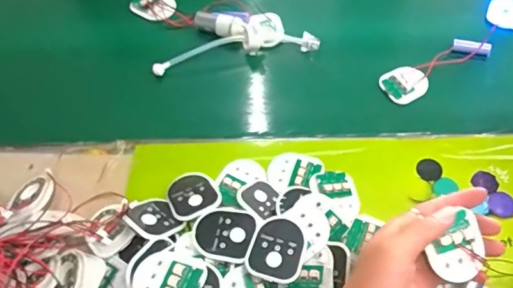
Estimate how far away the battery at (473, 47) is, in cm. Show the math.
Edge pixels: (451, 45), (491, 50)
Physical size ≈ 5.2 cm
Size in the image = √((491 − 451)² + (50 − 45)²) = 40 px
Focal length ≈ 450 px
Depth = focal length × physical size ÷ size in the image = 450 × 5.2 ÷ 40 = 58.5 cm
